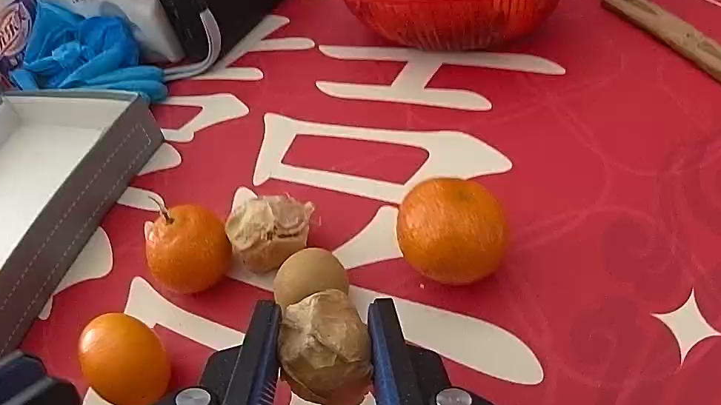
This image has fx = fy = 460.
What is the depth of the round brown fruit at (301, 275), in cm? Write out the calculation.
Physical size ≈ 2.4 cm
Edges: (273, 281), (343, 267)
Apparent size = √((343 - 273)² + (281 - 267)²) = 71 px
Depth = focal length × physical size / apparent size = 460 × 2.4 / 71 = 15.5 cm
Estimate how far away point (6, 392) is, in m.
0.12
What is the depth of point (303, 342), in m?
0.10
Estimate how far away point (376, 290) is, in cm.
16.2
